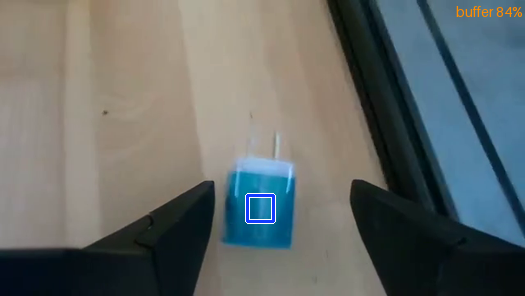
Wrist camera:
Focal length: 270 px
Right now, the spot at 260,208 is 14 mm from the gripper tips.
